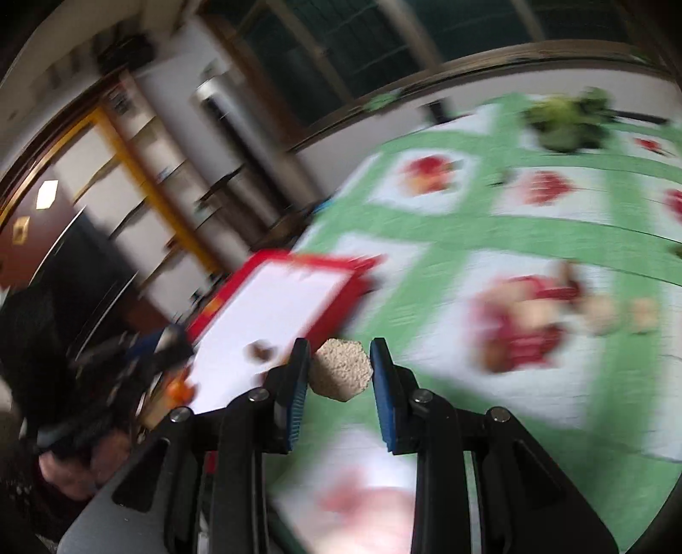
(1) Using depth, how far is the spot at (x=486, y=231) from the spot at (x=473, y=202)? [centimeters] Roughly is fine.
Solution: 7 cm
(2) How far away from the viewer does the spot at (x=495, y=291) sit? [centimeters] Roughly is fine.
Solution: 19 cm
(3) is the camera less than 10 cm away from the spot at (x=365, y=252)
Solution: no
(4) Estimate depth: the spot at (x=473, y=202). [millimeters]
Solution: 290 mm
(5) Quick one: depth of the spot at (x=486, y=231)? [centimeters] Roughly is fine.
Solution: 24 cm
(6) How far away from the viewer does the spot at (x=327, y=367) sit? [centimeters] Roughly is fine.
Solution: 11 cm
